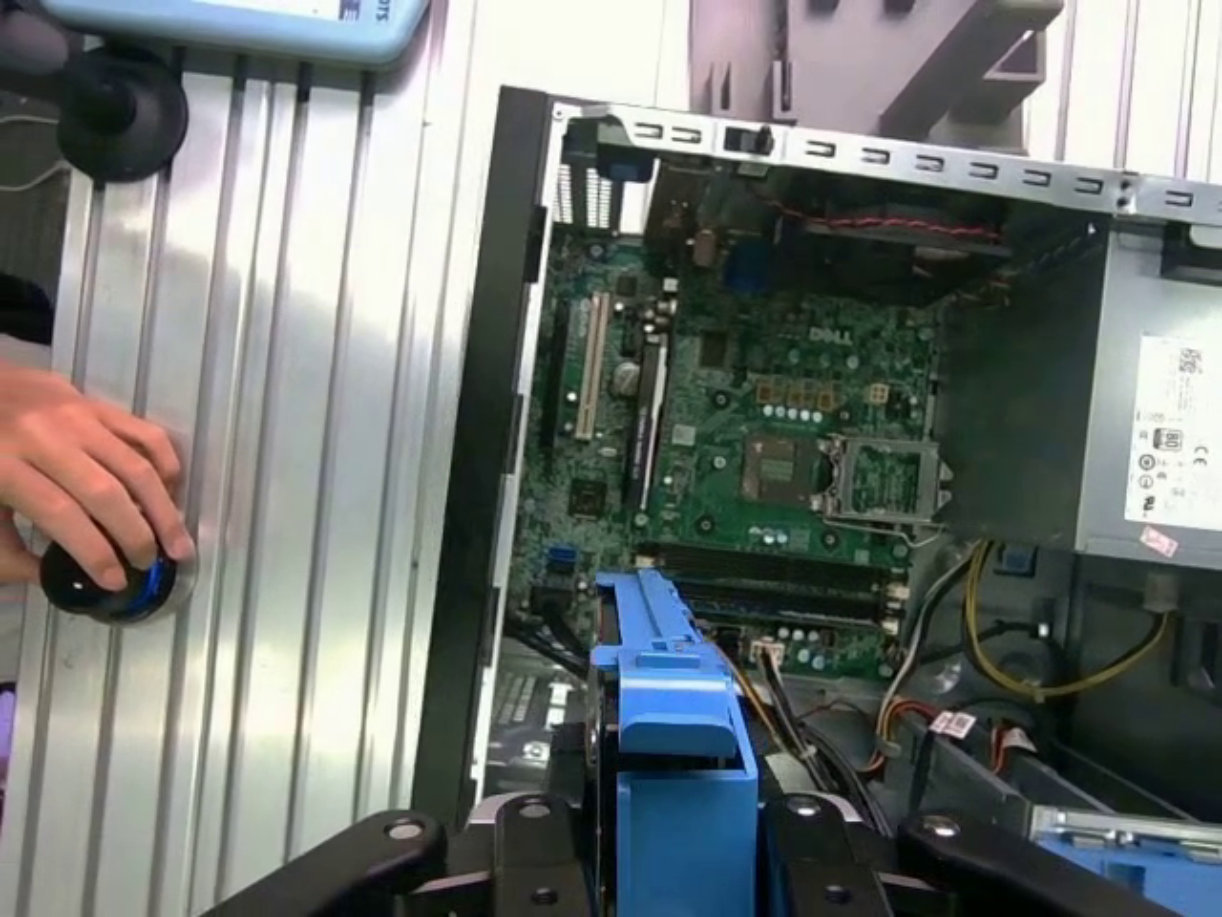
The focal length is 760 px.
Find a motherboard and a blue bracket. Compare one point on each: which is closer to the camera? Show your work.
Motherboard: pixel (728, 434), depth ~ 45.2 cm
Blue bracket: pixel (690, 816), depth ~ 11.7 cm
Compare the depths: 11.7 < 45.2
Closer to the camera: blue bracket
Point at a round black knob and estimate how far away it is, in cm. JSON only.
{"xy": [73, 593], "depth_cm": 40.8}
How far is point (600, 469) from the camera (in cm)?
44.9
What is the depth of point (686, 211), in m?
0.39
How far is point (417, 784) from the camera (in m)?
0.29
